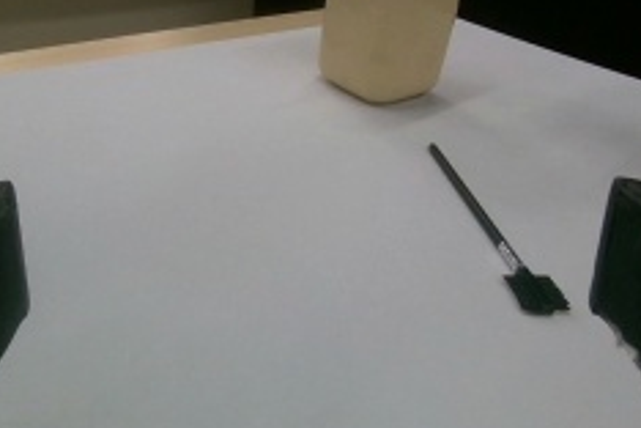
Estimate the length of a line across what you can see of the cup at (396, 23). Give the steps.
True size ≈ 9.8 cm
Edges: (328, 10), (451, 35)
Size in pixels = √((451 - 328)² + (35 - 10)²) = 126 px
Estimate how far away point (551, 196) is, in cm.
37.5
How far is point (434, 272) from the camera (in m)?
0.30
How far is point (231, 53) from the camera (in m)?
0.55
